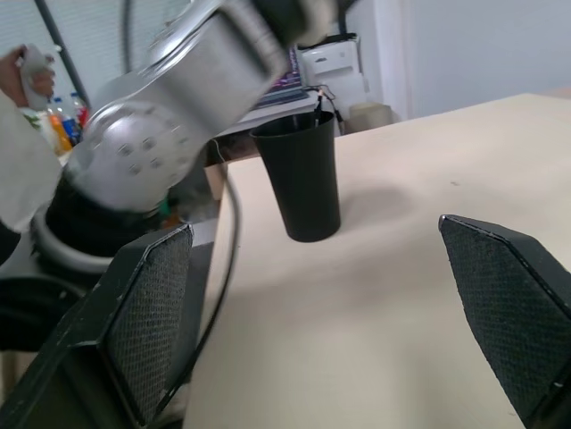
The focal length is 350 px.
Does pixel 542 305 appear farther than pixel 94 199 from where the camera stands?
No

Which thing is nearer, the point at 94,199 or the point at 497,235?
the point at 497,235

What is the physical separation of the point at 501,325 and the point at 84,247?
20.5 cm

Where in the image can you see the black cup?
[303, 180]

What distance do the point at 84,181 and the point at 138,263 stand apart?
0.137m

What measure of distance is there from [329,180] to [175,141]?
0.191 meters

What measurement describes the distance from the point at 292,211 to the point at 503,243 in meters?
0.271

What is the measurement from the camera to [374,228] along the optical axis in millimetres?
354

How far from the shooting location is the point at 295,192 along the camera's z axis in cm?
32.8

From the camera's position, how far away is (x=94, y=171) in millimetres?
176

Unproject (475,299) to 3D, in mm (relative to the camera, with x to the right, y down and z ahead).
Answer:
(48, 21, 85)

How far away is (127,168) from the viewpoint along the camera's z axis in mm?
176

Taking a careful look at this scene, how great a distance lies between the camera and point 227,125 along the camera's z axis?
18.0cm

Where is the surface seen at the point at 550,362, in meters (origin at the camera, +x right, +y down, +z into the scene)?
(0.048, 0.027, 0.061)

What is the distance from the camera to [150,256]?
0.241 feet

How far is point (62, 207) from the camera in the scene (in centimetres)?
19.5

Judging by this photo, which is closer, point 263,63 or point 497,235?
point 497,235

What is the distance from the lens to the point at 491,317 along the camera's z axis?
0.078 m
